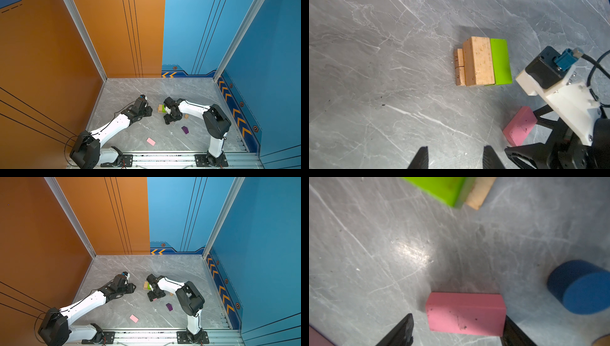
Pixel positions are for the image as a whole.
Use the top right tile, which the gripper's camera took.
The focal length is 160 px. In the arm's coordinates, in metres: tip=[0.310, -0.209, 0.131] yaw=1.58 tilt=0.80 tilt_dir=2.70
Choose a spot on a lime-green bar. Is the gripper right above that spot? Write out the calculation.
Lime-green bar: pixel (500, 60)
Where the gripper would land: (416, 130)
Gap right in the image ≈ 0.103 m
Gap up in the image ≈ 0.085 m
Image right, in the arm's axes = (cos(yaw), sin(yaw)) = (cos(1.58), sin(1.58)) = (-0.009, 1.000)
Image up, in the arm's axes = (-sin(yaw), cos(yaw)) = (-1.000, -0.009)
Move = gap right × image right + gap up × image up = 0.103 × (-0.009, 1.000) + 0.085 × (-1.000, -0.009) = (-0.086, 0.102) m
Target = tip + move = (0.310, -0.209) + (-0.086, 0.102) = (0.224, -0.107) m
Length of the move = √((-0.086)² + 0.102²) = 0.133 m
Lined up (within 0.02 m)? 0.133 ≥ 0.02, so no
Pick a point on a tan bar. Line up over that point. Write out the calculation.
Tan bar: pixel (480, 60)
Where the gripper would land: (416, 130)
Gap right in the image ≈ 0.069 m
Gap up in the image ≈ 0.081 m
Image right, in the arm's axes = (cos(yaw), sin(yaw)) = (cos(1.58), sin(1.58)) = (-0.009, 1.000)
Image up, in the arm's axes = (-sin(yaw), cos(yaw)) = (-1.000, -0.009)
Move = gap right × image right + gap up × image up = 0.069 × (-0.009, 1.000) + 0.081 × (-1.000, -0.009) = (-0.082, 0.068) m
Target = tip + move = (0.310, -0.209) + (-0.082, 0.068) = (0.228, -0.141) m
Length of the move = √((-0.082)² + 0.068²) = 0.107 m
Lined up to begin with (within 0.02 m)? 0.107 ≥ 0.02, so no
